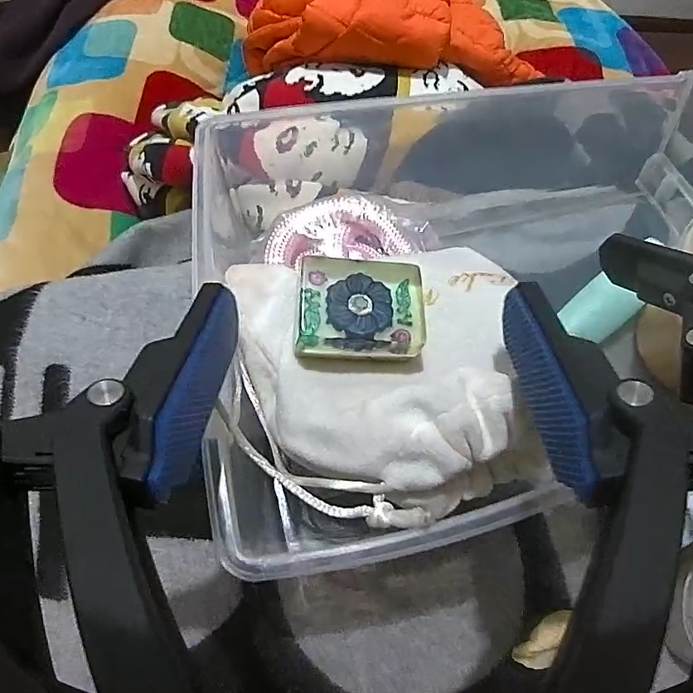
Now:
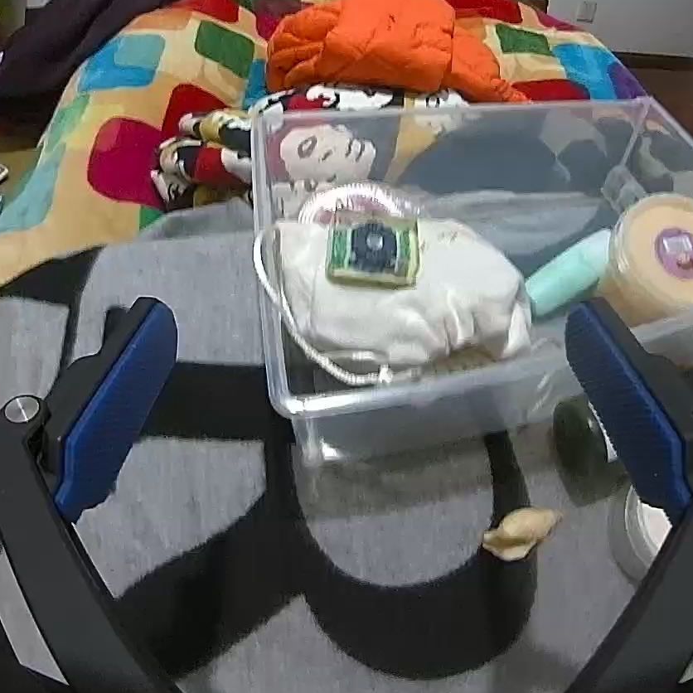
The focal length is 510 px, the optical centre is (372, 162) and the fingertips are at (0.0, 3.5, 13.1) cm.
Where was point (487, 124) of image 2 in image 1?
[495, 106]
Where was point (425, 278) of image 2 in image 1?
[435, 355]
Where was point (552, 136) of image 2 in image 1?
[567, 112]
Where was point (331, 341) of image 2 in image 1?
[303, 460]
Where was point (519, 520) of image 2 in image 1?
[555, 626]
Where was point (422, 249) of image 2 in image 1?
[428, 304]
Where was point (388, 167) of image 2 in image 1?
[380, 164]
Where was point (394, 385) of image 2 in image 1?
[395, 527]
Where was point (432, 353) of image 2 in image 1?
[448, 474]
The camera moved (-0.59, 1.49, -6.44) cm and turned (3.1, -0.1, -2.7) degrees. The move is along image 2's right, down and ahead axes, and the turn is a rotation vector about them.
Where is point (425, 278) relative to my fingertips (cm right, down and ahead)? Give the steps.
In image 1: (435, 355)
Lens distortion: small
Corrected for the turn = (435, 355) rotated by (-3.1, 0.1, 2.7) degrees = (427, 390)
Disparity in y = 390 - 278 = 112 px
Pixels from centre = 390 - 162 = 228 px
Depth = (focal length · move down - pixels from centre · move ahead) / disparity = (510 · 1.49 - 228 · (-6.44)) / 112 = (759.9 - (-1468.32)) / 112 = 2228.22 / 112 = 19.9 cm
Right of the camera = (x - centre x) · depth / focal length = (425 - 372) · 19.9 / 510 = 2.1 cm
Down from the camera = (y - centre y) · depth / focal length = (278 - 162) · 19.9 / 510 = 4.5 cm
From the fingertips = (right, down, depth) - fingertips = (2.1, 4.5, 19.9) - (0.0, 3.5, 13.1) = (2.1, 1.0, 6.8) cm
Between the fingers? no
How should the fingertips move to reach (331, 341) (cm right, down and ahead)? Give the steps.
In image 1: (303, 460)
Lens distortion: too large to triangulate
Depth ≈ 17.1 cm
Right of the camera ≈ -1.4 cm
Down from the camera ≈ 6.3 cm
From the fingertips = (right, down, depth) - fingertips = (-1.4, 6.3, 17.1) - (0.0, 3.5, 13.1) = (-1.4, 2.8, 4.0) cm
Between the fingers? no
